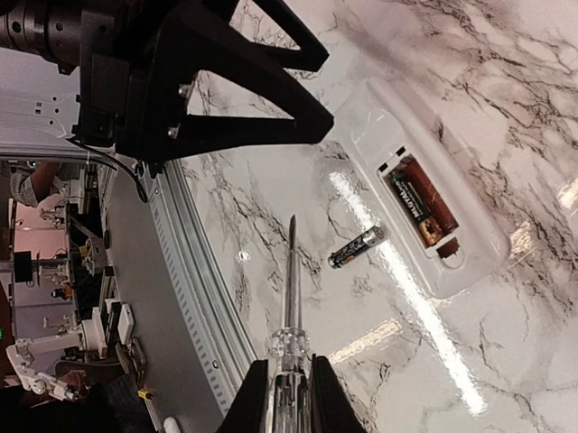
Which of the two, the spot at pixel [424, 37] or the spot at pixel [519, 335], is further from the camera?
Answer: The spot at pixel [424, 37].
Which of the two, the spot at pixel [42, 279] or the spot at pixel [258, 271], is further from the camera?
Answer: The spot at pixel [42, 279].
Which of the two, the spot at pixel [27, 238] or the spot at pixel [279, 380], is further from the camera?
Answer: The spot at pixel [27, 238].
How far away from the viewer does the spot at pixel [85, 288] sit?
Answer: 2690 mm.
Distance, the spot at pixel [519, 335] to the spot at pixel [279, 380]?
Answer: 129 mm.
